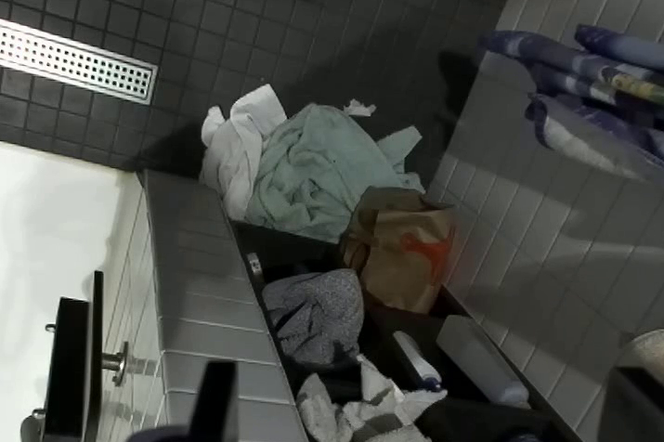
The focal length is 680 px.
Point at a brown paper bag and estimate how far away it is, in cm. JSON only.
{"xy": [397, 237], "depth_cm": 121.6}
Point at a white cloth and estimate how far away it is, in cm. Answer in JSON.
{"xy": [233, 136], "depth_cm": 131.7}
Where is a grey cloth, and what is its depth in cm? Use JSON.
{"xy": [316, 299], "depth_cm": 104.4}
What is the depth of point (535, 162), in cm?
118.2
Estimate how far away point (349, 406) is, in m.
0.834
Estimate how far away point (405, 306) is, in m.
1.243
